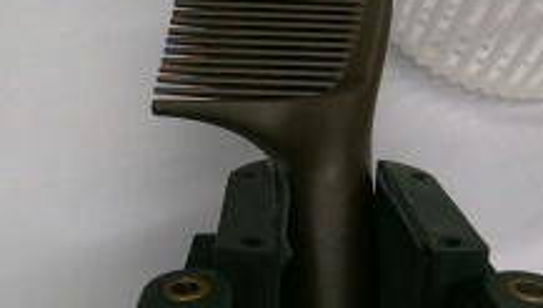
Query: In this picture, how far from the camera is the point at <173, 156>, in mm? Leave out the unit.
Result: 159
Query: In this picture, how far from the camera is the point at <394, 174>, in mm? Leave out the unit.
Result: 98
Query: In this picture, how far from the camera is the point at <218, 184>, in mm? Leave out the unit.
Result: 155
Query: In this picture, how far from the camera is the point at <486, 66>, in mm? Leave out the unit.
Result: 175
Query: In this picture, how far from the camera is the point at <426, 98>, in mm? Leave out the unit.
Result: 188
Query: In this picture, how far from the camera is the point at <3, 118>, in mm? Leave out the unit.
Result: 158
